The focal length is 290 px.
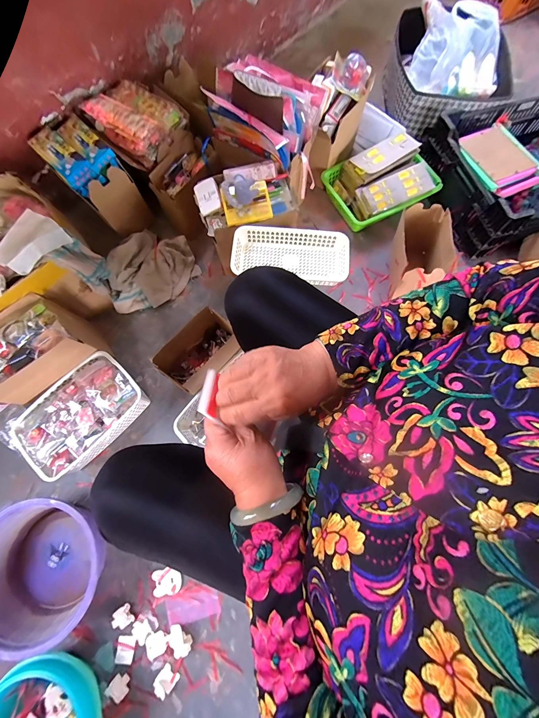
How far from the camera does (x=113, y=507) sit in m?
0.363

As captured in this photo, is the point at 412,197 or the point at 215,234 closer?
the point at 215,234

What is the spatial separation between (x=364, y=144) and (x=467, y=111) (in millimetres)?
320

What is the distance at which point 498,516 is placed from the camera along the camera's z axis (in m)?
0.149

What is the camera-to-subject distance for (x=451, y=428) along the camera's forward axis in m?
0.193

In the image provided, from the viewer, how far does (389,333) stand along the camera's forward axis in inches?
12.13

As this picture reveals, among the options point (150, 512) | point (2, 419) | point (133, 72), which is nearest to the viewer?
point (150, 512)

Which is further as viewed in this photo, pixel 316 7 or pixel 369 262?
pixel 316 7

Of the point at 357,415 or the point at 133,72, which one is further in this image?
the point at 133,72

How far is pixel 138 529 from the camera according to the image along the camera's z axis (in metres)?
0.357

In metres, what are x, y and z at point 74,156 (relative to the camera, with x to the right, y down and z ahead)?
(-0.503, -0.523, 0.748)

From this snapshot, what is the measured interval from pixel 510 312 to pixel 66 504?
868 mm

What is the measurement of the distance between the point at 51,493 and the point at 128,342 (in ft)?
1.439

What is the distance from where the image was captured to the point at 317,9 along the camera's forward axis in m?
1.291

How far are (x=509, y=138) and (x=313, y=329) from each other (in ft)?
3.129

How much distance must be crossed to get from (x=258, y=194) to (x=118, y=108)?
19.90 inches

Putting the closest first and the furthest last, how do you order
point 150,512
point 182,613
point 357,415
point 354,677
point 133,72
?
point 354,677 < point 357,415 < point 150,512 < point 182,613 < point 133,72

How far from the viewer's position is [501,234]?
0.805 m

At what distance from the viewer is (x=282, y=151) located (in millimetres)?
736

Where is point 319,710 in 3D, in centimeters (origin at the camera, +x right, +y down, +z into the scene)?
(3.8, 26.9, 22.2)

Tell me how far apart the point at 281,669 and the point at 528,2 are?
2.397 m

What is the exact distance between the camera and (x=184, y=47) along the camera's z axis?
970mm

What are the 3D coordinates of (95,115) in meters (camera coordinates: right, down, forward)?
(-0.484, -0.679, 0.807)
